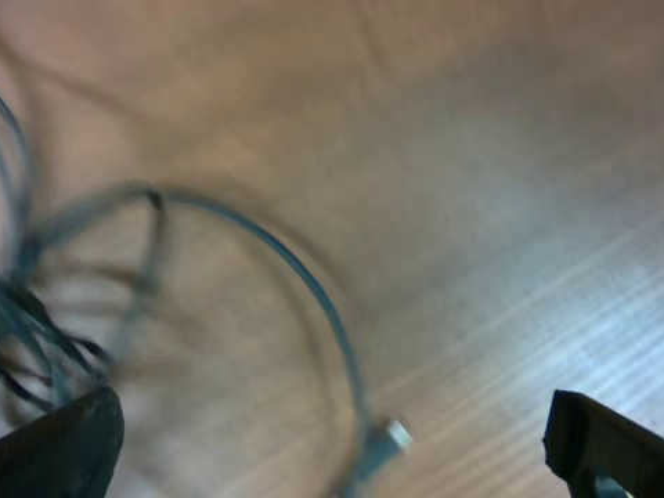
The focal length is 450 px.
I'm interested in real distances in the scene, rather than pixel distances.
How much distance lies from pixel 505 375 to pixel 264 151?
153mm

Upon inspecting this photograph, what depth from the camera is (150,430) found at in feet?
0.619

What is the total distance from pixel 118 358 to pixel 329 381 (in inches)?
3.53

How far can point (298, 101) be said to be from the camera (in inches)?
7.87

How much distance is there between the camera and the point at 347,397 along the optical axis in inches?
7.91

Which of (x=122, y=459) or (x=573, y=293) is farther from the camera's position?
(x=573, y=293)

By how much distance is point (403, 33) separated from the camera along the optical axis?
207 mm

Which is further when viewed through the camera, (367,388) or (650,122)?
(650,122)

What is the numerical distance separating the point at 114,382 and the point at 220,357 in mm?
44

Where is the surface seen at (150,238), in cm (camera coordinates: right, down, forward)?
(-7.6, -0.4, 19.0)

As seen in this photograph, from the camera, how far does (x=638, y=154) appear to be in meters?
0.225

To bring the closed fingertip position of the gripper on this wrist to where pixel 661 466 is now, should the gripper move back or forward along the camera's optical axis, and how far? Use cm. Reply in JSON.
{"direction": "back", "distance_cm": 3.0}

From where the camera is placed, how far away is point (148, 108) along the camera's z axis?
19.1 centimetres

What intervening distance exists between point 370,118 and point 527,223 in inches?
3.60

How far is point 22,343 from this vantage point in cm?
18.2

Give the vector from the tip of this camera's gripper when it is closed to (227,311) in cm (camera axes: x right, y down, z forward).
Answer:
(-4.7, -0.8, 9.9)

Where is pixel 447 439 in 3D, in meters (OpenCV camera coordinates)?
(0.054, 0.089, 0.207)

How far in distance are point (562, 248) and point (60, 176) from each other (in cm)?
22.9

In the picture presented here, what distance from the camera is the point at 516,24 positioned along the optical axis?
216 mm

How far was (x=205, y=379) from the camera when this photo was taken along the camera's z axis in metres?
0.192

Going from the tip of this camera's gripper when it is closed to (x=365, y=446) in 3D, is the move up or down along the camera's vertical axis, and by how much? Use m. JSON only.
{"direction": "down", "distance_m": 0.054}

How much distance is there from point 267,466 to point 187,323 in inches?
2.82

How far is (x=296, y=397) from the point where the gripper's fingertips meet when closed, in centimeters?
10.9

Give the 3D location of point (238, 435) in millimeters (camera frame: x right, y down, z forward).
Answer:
(-40, 80, 194)

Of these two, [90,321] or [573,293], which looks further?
[573,293]
